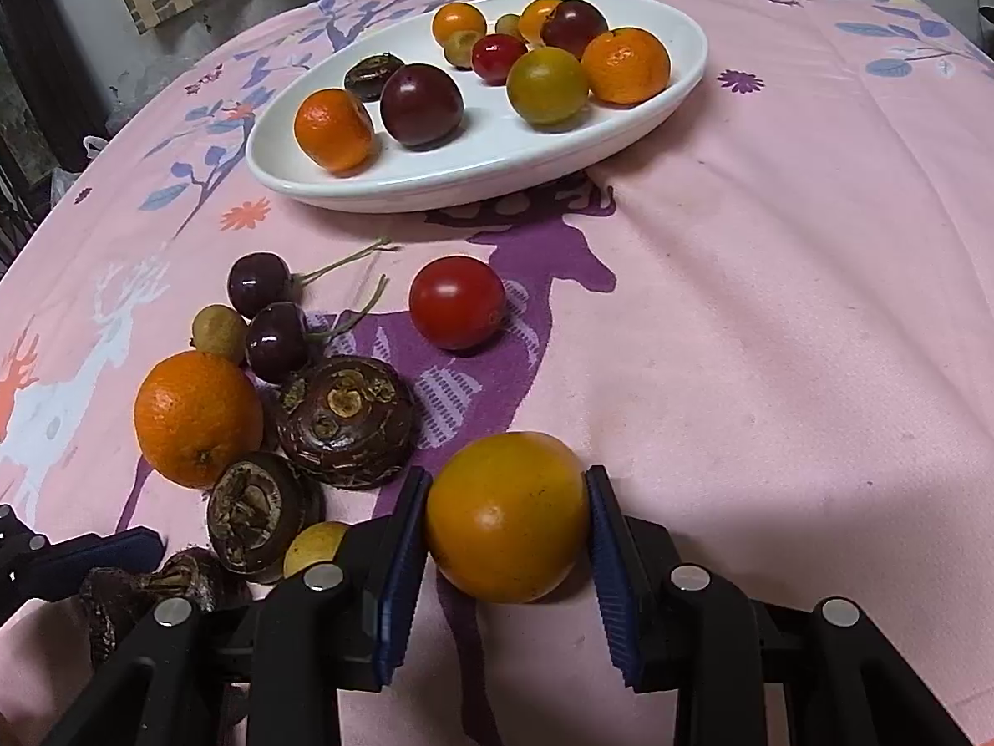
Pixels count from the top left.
Q: 0.02m of clearance, enough for the smooth orange-yellow fruit? Return a boolean.
A: False
Q: The white oval plate and the smooth orange-yellow fruit: which one is nearer to the camera?
A: The smooth orange-yellow fruit
